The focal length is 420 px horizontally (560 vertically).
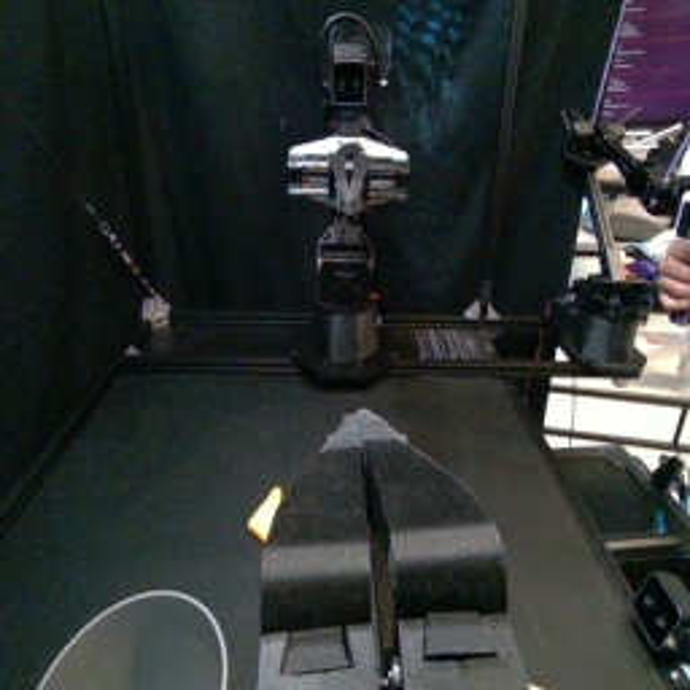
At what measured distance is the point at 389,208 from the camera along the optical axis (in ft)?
3.343
